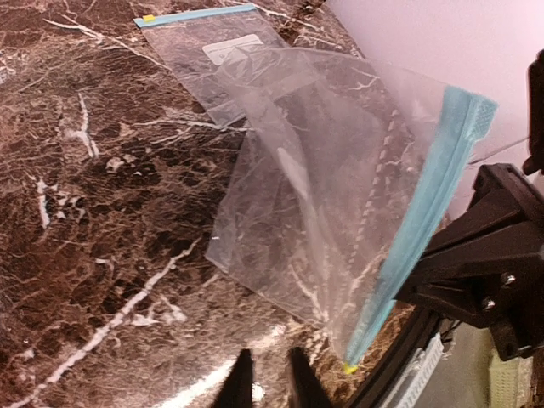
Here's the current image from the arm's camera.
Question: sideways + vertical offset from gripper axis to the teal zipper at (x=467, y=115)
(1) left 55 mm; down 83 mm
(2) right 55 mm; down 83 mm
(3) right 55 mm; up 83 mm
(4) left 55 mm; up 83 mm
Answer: (3) right 55 mm; up 83 mm

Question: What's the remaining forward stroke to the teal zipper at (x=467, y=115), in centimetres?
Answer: 0.8 cm.

